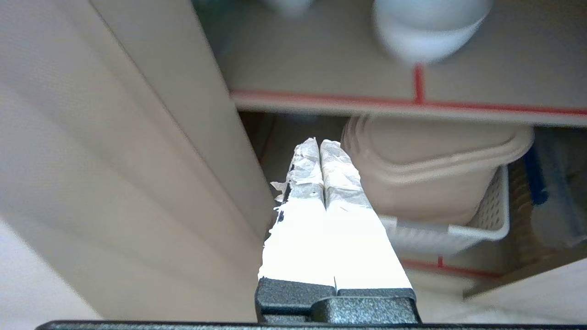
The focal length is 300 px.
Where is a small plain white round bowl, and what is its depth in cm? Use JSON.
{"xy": [418, 41], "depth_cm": 30.7}
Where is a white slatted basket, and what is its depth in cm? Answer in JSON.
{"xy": [443, 239], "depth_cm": 53.6}
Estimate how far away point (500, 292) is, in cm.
50.1
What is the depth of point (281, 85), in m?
0.36
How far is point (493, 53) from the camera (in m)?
0.35
